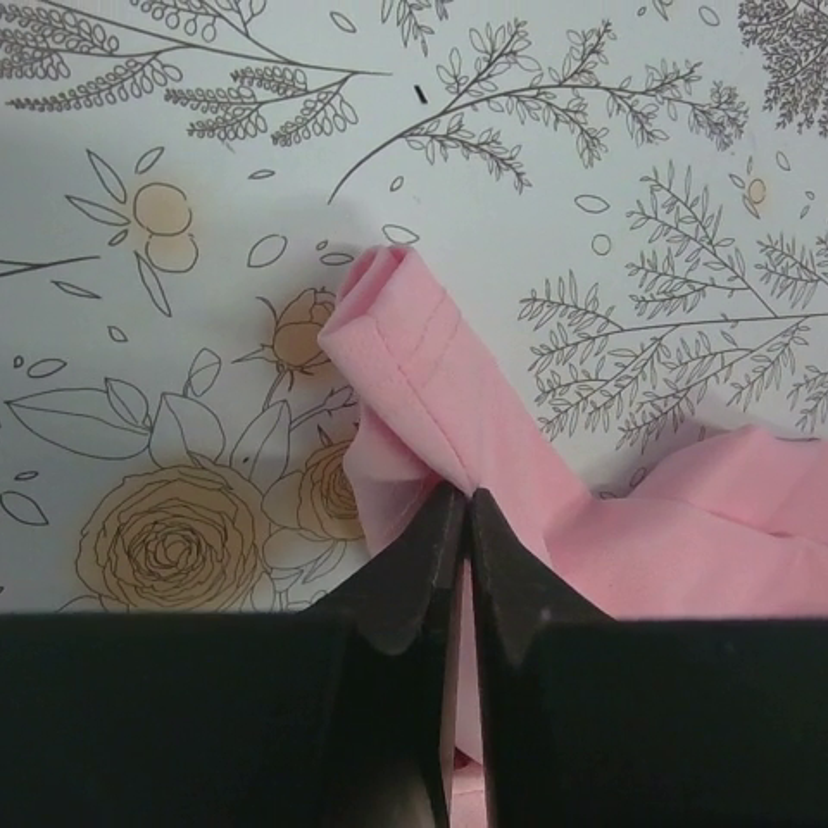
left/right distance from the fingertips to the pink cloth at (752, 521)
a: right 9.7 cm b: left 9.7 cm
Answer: a
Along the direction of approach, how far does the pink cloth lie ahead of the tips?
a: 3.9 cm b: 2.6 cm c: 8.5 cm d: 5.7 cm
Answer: a
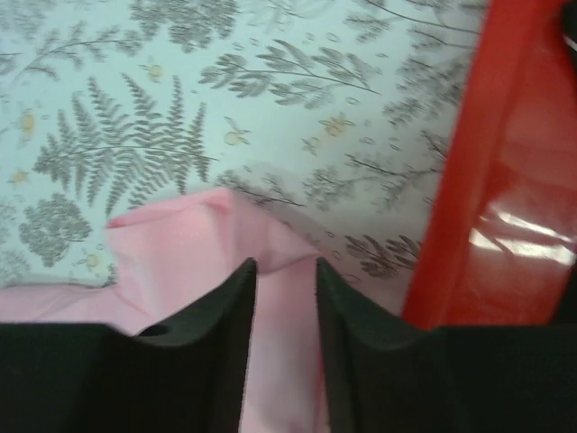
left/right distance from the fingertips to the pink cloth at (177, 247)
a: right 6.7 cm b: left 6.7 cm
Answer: b
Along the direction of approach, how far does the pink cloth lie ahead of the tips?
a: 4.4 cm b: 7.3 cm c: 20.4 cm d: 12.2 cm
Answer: a
